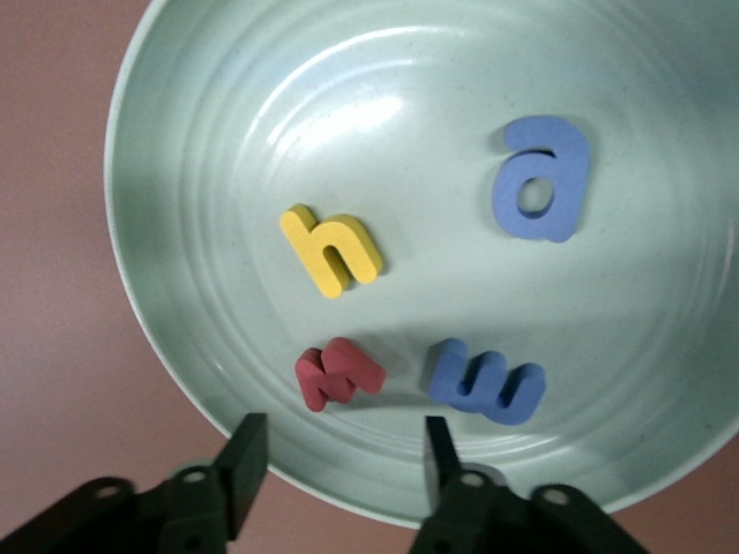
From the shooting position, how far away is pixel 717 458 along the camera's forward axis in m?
0.153

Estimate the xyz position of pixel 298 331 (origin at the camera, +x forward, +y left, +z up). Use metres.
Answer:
(0.177, 0.029, -0.020)

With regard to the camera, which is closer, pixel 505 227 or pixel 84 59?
pixel 505 227

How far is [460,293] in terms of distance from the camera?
150 mm

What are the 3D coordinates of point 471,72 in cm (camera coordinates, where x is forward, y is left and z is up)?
(12.2, -2.7, 5.8)

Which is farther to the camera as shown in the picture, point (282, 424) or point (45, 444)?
point (45, 444)

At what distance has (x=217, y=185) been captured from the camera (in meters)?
0.159

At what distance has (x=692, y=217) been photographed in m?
0.118

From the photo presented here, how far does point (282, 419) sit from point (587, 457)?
0.116 meters

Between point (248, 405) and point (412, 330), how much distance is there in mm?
77

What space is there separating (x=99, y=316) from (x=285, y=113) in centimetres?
14.2

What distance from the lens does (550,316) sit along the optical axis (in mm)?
144

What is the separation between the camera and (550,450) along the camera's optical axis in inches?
6.21

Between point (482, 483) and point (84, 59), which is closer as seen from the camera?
point (482, 483)

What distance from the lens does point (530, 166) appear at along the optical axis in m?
0.120

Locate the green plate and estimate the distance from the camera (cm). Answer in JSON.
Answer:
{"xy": [348, 104], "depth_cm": 13.5}

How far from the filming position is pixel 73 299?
0.212 metres

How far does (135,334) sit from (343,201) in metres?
0.129
